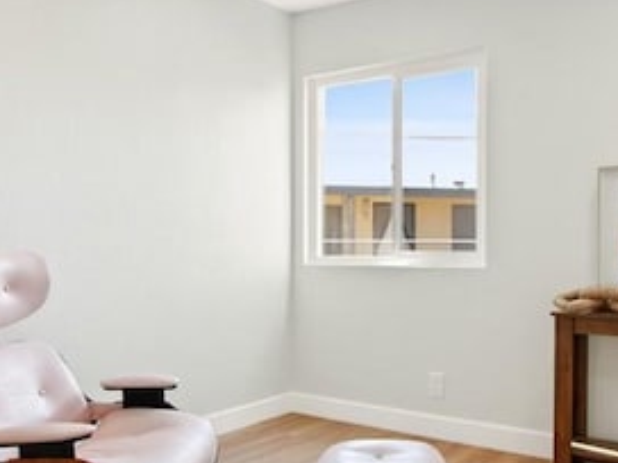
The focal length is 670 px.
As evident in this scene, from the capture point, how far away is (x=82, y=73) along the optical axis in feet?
10.4

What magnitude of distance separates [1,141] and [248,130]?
1.49 metres

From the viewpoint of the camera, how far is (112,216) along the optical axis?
328 cm

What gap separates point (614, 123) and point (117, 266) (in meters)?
2.48

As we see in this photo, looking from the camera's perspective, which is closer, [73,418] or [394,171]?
[73,418]

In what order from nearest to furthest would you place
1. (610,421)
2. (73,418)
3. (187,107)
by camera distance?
(73,418) → (610,421) → (187,107)

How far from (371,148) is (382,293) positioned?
892 millimetres

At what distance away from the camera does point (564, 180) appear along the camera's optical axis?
3.26 m

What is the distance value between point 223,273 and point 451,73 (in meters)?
1.71

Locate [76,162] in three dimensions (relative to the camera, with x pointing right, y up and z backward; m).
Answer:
(-1.05, 0.31, -3.15)

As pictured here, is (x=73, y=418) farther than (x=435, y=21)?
No

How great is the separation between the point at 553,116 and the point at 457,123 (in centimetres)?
56

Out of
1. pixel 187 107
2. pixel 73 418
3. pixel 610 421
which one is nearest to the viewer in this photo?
pixel 73 418

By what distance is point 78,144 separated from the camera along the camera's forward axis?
10.4ft

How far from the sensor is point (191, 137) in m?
3.69

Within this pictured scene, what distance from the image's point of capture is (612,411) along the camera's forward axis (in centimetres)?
306

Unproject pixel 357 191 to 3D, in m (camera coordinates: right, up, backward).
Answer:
(0.31, 0.24, -4.13)

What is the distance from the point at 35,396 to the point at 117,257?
1.03 meters

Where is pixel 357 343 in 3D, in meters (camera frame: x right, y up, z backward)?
(0.30, -0.68, -3.98)

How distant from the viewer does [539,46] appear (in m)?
3.36

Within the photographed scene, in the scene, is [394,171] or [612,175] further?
[394,171]

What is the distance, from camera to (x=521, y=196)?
3.39 m

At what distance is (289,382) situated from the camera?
14.0 ft
